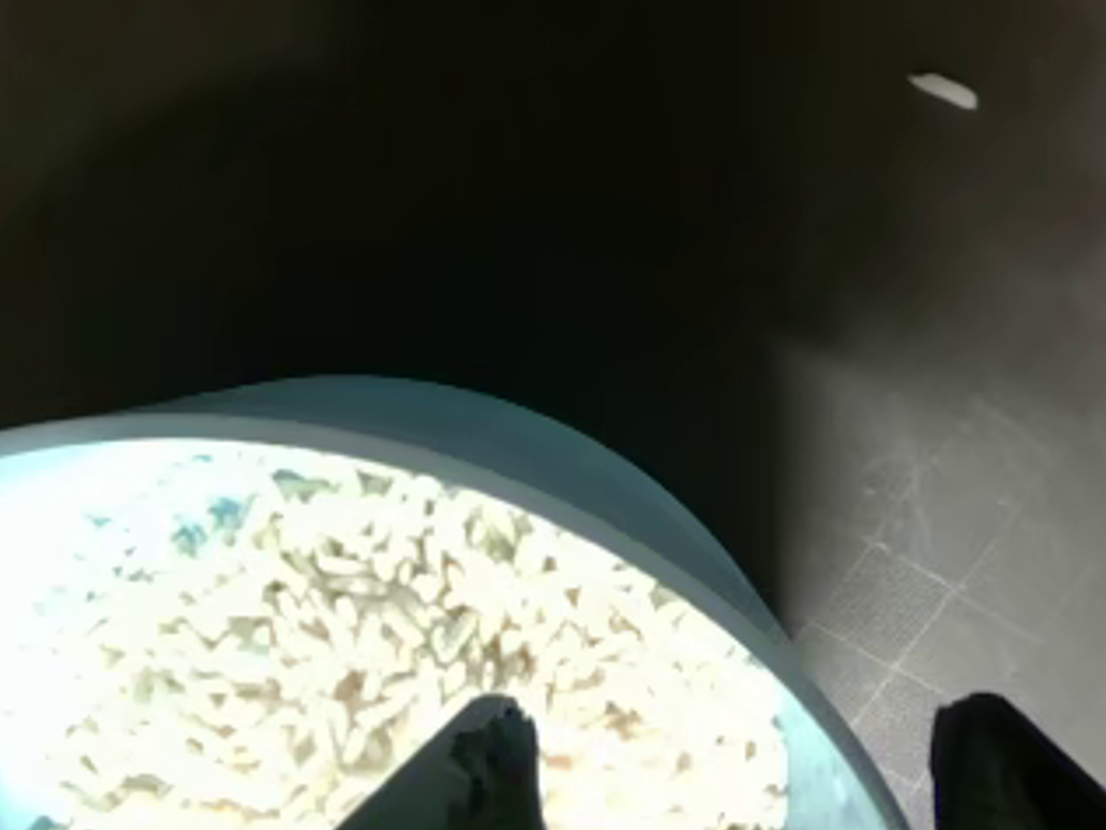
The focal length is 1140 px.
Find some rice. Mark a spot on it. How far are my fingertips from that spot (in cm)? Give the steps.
Where the fingertips would meet: at (714, 754), depth: about 9.5 cm
Rice: at (309, 597), depth: about 12.8 cm
Ahead = object depth - fingertip depth = 12.8 - 9.5 = 3.3 cm
Right of the fingertips: about -4.6 cm
Down from the fingertips: about -0.6 cm
Straight-line distance = sqrt(ahead^2 + right^2 + down^2) = sqrt(3.3^2 + (-4.6)^2 + (-0.6)^2) = 5.7 cm
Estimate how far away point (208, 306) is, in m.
0.126
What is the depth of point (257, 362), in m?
0.128
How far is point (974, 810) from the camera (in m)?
0.075
